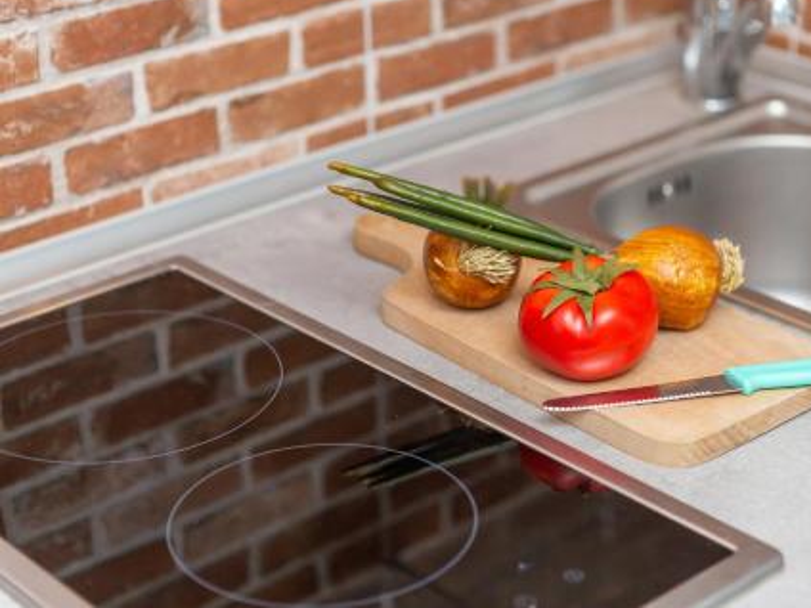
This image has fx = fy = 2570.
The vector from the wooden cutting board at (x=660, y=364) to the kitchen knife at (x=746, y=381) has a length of 0.06 m.
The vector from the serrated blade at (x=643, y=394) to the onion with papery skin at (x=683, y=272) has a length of 0.10 m.
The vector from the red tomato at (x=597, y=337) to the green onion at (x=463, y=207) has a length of 0.13 m.
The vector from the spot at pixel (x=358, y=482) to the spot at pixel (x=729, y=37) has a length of 0.60 m.
